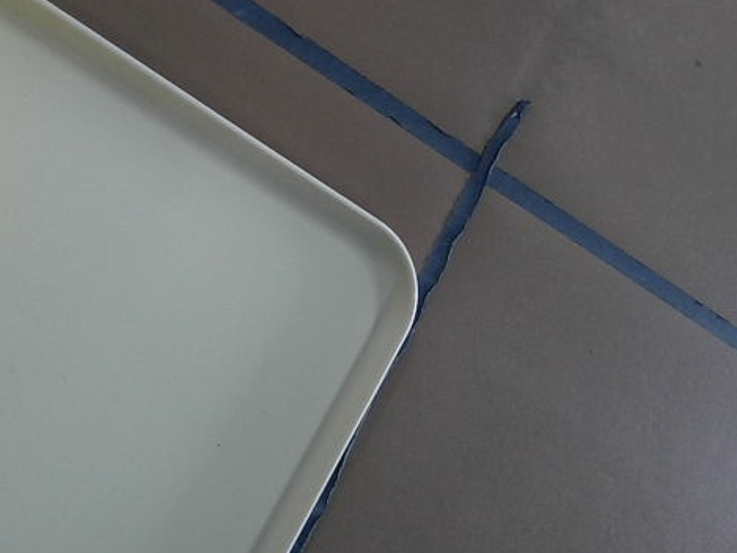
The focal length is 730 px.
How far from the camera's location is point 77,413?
272 mm

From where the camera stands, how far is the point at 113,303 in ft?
0.907

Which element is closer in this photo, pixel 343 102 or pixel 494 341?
pixel 343 102

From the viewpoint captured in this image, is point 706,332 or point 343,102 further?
point 706,332

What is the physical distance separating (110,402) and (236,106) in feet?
0.414

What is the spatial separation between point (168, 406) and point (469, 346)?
133 millimetres

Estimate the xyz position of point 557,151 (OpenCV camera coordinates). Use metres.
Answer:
(0.088, -0.059, 0.344)

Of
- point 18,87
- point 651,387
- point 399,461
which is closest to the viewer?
point 18,87

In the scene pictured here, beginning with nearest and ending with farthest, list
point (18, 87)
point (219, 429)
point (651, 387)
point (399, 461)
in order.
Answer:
point (18, 87) < point (219, 429) < point (399, 461) < point (651, 387)

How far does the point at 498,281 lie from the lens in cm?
33.5

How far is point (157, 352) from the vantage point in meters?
0.282

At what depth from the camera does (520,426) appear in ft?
1.114

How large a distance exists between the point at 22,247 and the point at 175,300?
59mm

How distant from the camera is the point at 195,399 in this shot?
28.7 centimetres

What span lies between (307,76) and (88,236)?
109 mm

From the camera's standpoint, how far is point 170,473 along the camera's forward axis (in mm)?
284

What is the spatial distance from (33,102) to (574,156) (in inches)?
9.28

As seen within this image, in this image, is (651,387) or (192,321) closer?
(192,321)

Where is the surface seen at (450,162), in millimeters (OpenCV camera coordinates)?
(36, -51, 325)

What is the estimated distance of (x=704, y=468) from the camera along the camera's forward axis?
376 mm

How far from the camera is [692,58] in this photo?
0.370 meters

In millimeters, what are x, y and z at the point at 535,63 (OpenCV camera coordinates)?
(77, -99, 339)

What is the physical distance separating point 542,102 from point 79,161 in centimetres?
20.6
